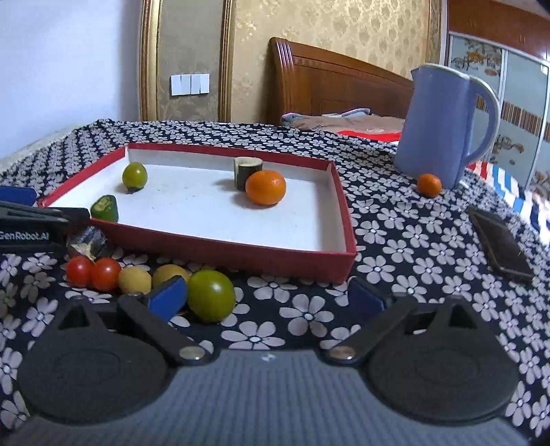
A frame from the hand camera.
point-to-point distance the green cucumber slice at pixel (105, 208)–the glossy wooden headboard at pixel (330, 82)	56.4 inches
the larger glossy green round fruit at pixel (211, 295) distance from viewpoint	5.9 inches
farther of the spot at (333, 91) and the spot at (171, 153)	the spot at (333, 91)
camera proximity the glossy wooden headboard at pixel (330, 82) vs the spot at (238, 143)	the spot at (238, 143)
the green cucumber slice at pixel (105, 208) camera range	8.5 inches
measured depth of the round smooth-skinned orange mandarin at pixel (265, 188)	10.7 inches
